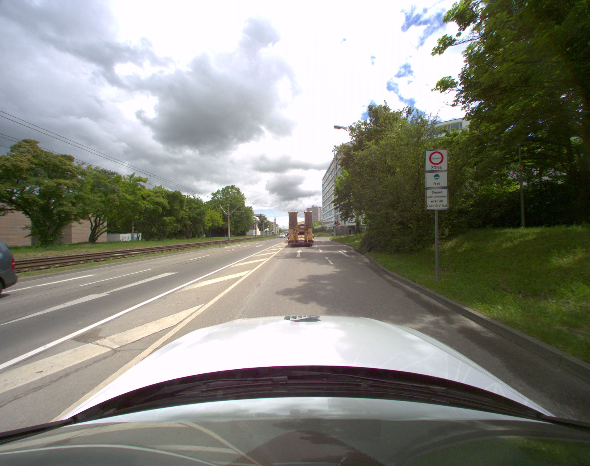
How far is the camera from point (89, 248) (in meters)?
19.9

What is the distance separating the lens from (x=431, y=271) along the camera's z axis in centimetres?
706

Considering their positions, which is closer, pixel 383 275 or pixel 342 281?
pixel 342 281

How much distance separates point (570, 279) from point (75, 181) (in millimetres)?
27532

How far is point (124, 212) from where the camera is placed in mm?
27234

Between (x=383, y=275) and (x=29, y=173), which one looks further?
(x=29, y=173)

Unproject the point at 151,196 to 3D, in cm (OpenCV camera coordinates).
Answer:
(-1996, -476, 2974)

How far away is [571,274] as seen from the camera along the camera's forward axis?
175 inches

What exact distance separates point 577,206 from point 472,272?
12880 millimetres

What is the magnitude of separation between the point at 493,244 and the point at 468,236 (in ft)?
5.28

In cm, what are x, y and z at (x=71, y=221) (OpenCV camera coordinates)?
(-1958, -85, 1902)

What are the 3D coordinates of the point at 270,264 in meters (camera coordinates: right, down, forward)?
(-1.30, 1.48, 10.07)

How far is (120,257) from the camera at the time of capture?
14.5 meters

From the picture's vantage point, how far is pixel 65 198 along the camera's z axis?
60.6 ft

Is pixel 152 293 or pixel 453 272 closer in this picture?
pixel 152 293

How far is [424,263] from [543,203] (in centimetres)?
1485

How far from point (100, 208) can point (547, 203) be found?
37.2 meters

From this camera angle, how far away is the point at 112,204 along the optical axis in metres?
24.9

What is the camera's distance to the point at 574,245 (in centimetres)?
548

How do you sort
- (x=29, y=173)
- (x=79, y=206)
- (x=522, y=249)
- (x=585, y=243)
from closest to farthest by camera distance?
(x=585, y=243)
(x=522, y=249)
(x=29, y=173)
(x=79, y=206)

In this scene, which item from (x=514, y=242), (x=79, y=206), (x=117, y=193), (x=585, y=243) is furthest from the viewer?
(x=117, y=193)

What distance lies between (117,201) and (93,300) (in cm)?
2291

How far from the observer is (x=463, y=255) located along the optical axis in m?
8.07
